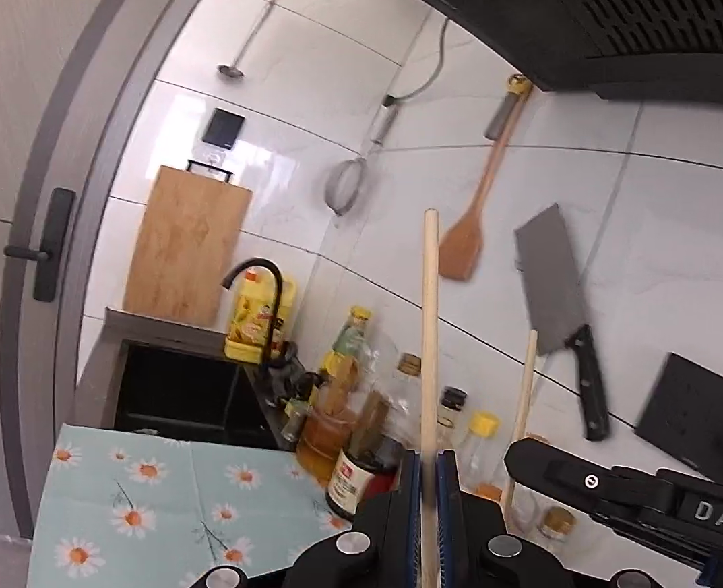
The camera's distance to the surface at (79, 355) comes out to 93 centimeters.
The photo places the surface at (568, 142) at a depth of 51 centimeters.
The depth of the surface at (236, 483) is 56 centimeters.
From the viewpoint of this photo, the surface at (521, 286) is 52 centimeters away.
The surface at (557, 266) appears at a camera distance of 46 centimeters.
